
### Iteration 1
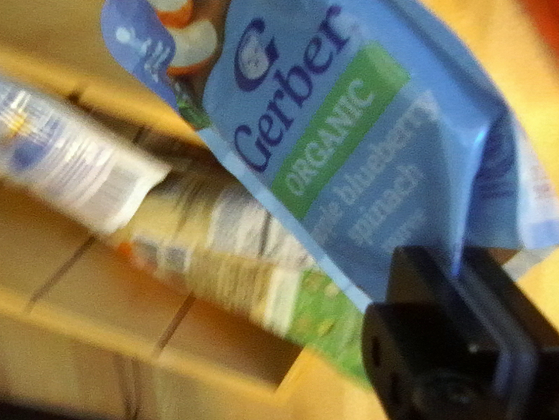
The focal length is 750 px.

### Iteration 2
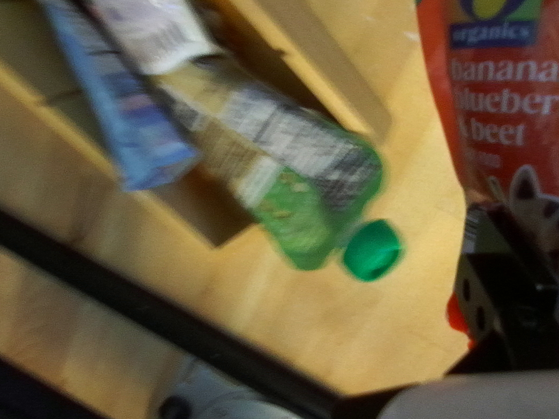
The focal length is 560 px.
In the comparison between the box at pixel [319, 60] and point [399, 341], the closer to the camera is the box at pixel [319, 60].
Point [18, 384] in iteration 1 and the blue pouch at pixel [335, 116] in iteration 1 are 400 mm apart.
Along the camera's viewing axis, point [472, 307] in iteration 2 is 144 mm out.
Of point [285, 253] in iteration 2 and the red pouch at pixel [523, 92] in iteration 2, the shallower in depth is the red pouch at pixel [523, 92] in iteration 2.
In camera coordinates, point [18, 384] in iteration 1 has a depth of 485 mm.
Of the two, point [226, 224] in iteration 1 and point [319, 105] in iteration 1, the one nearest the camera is point [319, 105] in iteration 1.
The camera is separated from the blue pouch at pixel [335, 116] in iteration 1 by 161 mm.
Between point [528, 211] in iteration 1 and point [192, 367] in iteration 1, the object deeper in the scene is point [192, 367] in iteration 1.
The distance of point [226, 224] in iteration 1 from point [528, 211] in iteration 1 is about 173 mm.
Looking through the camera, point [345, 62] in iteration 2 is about 310 mm away.
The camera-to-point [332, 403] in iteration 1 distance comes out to 416 mm.
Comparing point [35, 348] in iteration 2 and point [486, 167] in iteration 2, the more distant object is point [35, 348] in iteration 2.
